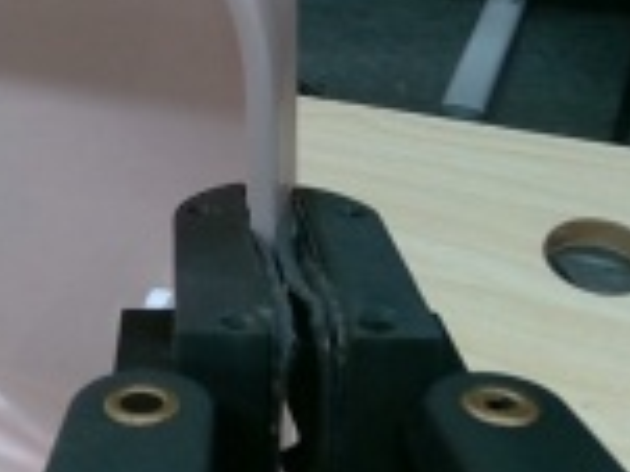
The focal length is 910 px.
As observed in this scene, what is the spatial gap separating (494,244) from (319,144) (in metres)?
0.113

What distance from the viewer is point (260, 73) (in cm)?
9.2

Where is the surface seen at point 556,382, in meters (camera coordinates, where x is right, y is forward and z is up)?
(0.095, 0.382, -0.058)

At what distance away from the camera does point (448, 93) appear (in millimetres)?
1556

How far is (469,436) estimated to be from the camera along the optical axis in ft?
0.229

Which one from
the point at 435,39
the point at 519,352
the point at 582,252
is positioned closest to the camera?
the point at 519,352

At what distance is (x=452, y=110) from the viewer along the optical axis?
1537mm

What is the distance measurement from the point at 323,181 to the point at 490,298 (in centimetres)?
10.9

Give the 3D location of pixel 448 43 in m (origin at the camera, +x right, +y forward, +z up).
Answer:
(0.239, 1.701, 0.353)

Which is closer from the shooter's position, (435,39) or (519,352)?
(519,352)

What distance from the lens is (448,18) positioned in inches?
69.49

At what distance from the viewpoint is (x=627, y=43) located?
168.7cm

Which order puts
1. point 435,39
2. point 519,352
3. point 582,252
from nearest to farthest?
point 519,352 < point 582,252 < point 435,39

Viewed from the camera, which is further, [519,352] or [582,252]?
[582,252]

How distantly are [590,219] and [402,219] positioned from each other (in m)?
0.087

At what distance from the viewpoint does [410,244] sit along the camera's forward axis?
441mm

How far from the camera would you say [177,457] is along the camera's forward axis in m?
0.065

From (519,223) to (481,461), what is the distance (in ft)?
1.288

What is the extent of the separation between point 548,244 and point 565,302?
42 mm

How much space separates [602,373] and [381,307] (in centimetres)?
32.5

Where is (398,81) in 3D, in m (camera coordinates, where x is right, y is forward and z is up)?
(0.142, 1.621, 0.272)

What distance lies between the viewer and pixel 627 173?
0.475 metres
